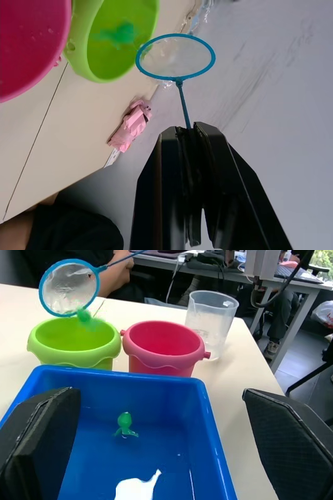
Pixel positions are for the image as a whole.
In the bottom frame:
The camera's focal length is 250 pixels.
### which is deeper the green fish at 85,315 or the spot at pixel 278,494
the green fish at 85,315

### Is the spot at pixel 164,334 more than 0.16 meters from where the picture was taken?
yes

